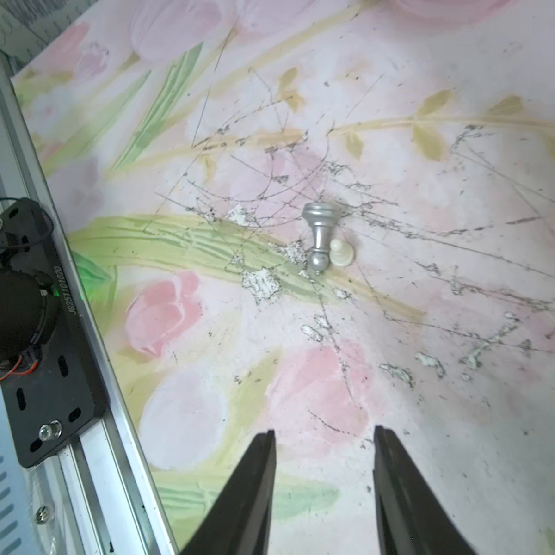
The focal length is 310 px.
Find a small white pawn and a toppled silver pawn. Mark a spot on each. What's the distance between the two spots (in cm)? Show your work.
Small white pawn: at (341, 249), depth: about 19.9 cm
Toppled silver pawn: at (320, 212), depth: about 19.0 cm
Offset in the image plane: about 2.4 cm
Depth offset = 19.9 - 19.0 = 0.9 cm
Total distance = sqrt(offset in the image plane^2 + depth offset^2) = sqrt(2.4^2 + 0.9^2) = 2.6 cm
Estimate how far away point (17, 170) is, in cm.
29.6
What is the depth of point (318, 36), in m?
0.247
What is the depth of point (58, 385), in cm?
22.3
